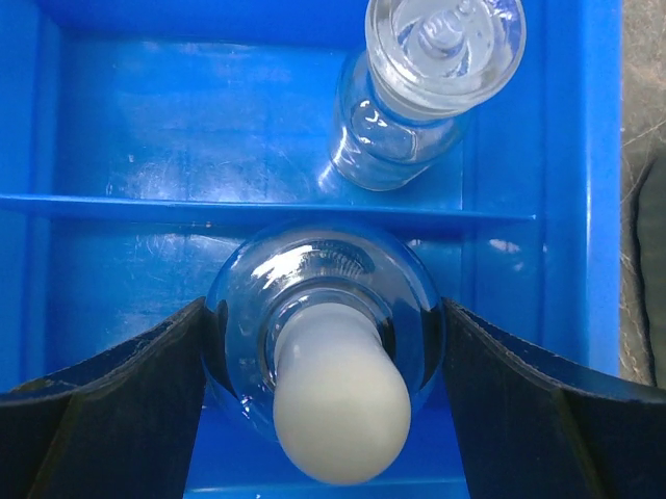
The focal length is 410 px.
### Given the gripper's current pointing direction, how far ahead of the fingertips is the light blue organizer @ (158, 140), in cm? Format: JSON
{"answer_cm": 7.0}

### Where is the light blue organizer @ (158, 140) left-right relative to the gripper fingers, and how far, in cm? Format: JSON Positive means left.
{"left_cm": 7.3}

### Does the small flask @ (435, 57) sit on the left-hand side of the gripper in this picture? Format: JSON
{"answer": false}

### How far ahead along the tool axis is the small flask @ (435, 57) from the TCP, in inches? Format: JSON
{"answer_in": 0.6}

